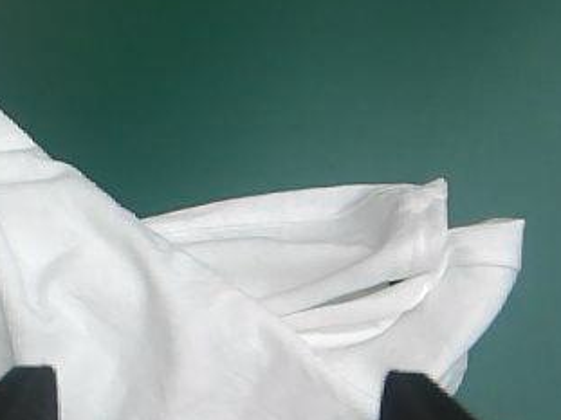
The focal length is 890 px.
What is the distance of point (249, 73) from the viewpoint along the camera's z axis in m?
0.432

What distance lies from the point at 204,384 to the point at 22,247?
0.345ft

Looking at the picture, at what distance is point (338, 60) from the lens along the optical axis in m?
0.435

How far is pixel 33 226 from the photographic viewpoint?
0.404 m

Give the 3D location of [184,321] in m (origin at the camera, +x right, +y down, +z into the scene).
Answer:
(-0.042, 0.049, 0.390)

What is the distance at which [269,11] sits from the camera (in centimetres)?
44.3

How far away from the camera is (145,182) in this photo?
0.414 metres

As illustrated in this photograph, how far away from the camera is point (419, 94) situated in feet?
1.409

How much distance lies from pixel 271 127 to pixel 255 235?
55 millimetres

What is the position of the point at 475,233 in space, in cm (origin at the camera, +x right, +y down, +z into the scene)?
(8.5, 1.0, 40.3)

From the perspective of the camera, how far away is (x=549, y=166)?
16.48 inches

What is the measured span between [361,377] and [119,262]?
0.387ft

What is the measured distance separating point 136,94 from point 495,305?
19.2 cm

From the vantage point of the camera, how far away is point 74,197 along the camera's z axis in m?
0.409

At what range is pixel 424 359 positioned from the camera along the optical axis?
0.385 meters

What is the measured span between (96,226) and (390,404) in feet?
1.012

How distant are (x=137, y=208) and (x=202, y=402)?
94 millimetres

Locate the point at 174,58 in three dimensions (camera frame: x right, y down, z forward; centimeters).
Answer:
(-5.2, -7.5, 43.4)
